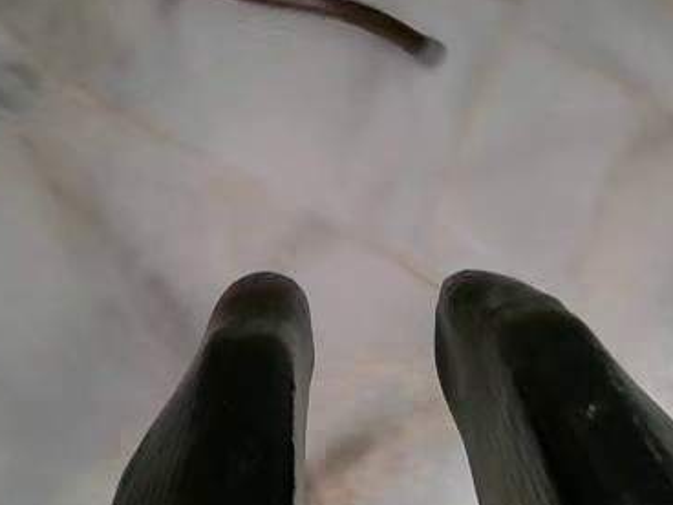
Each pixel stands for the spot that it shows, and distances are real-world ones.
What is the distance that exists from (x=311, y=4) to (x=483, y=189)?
0.234m

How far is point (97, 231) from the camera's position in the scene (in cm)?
70.7

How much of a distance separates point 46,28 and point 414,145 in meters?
0.423

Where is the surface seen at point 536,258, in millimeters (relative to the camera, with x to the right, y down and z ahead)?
(184, 6, 689)

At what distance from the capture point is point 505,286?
0.354 ft

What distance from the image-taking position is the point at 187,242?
699 mm

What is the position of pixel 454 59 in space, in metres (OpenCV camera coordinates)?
(0.121, -0.198, 0.764)

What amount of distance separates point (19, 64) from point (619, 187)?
63.1cm

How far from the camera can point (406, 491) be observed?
0.639 m

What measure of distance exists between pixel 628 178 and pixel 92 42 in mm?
568

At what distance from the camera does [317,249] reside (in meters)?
0.692

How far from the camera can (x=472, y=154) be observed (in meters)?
0.719

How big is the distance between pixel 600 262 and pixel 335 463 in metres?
0.304

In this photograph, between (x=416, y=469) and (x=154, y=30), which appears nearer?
(x=416, y=469)

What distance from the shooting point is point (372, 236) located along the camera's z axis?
69.4cm

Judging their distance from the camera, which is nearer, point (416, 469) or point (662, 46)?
point (416, 469)

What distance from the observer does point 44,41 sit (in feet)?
2.573

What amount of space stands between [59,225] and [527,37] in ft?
1.702

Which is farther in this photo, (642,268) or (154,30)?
(154,30)

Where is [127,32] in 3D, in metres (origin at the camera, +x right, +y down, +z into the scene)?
(-0.227, -0.238, 0.785)

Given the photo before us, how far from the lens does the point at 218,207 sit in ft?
2.326
